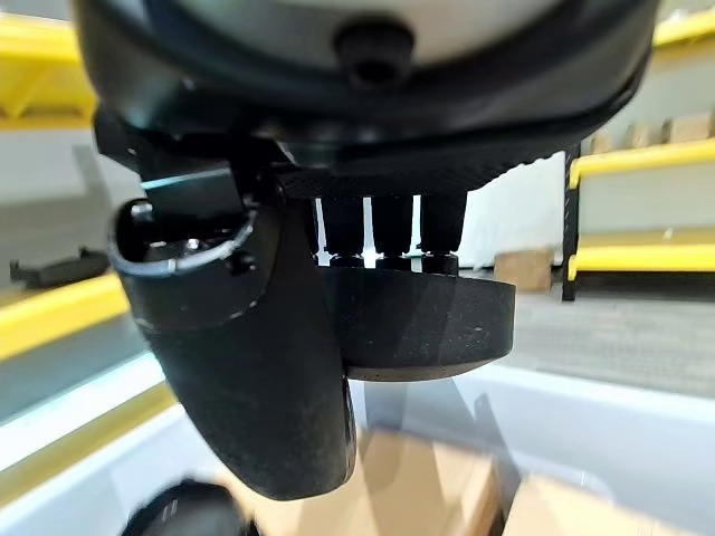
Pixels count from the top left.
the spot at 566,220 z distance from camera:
133.1cm.
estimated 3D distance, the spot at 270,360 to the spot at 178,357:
1.8cm.
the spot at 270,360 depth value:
7.0cm.
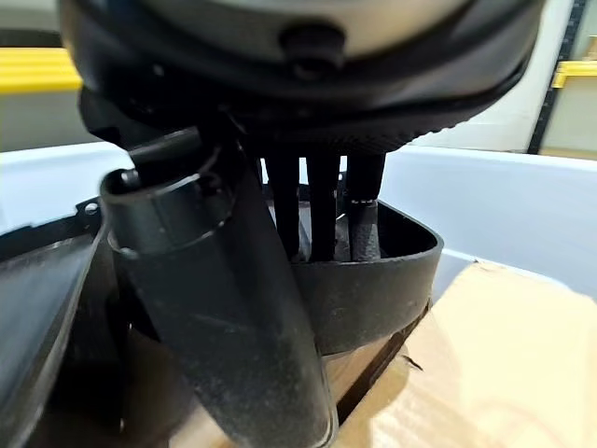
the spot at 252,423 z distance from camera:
7.6cm.
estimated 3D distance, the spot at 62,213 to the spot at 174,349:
30.7cm.
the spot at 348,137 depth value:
6.1cm.
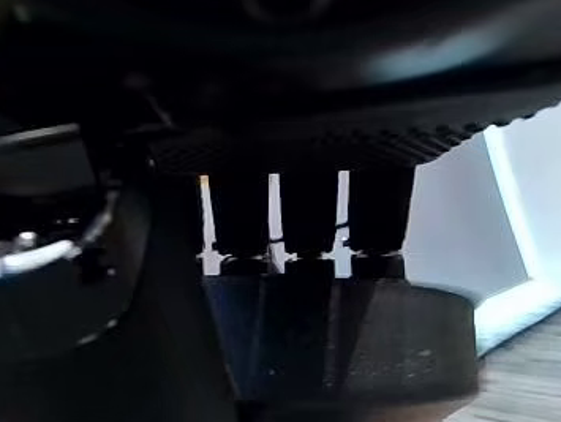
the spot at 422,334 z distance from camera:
9.8cm.
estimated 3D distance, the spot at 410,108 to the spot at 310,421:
5.6cm.
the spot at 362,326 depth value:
9.6cm.
